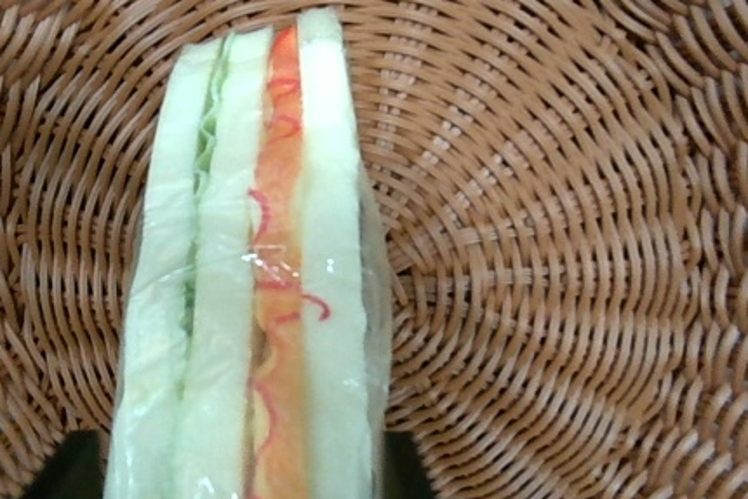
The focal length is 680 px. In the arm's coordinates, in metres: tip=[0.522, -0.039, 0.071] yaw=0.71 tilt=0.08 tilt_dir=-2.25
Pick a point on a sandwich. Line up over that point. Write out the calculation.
Sandwich: at (247, 339)
Where the gripper would land: (245, 458)
Error right in the image ≈ 0.005 m
Error up in the image ≈ 0.038 m
Image right, in the arm's axes = (cos(yaw), sin(yaw)) = (cos(0.71), sin(0.71)) = (0.758, 0.652)
Image up, in the arm's axes = (-sin(yaw), cos(yaw)) = (-0.652, 0.758)
Move = error right × image right + error up × image up = 0.005 × (0.758, 0.652) + 0.038 × (-0.652, 0.758) = (-0.021, 0.032) m
Target = tip + move = (0.522, -0.039) + (-0.021, 0.032) = (0.501, -0.007) m
Length of the move = √((-0.021)² + 0.032²) = 0.038 m
Lined up to begin with (within 0.02 m)? 0.038 ≥ 0.02, so no
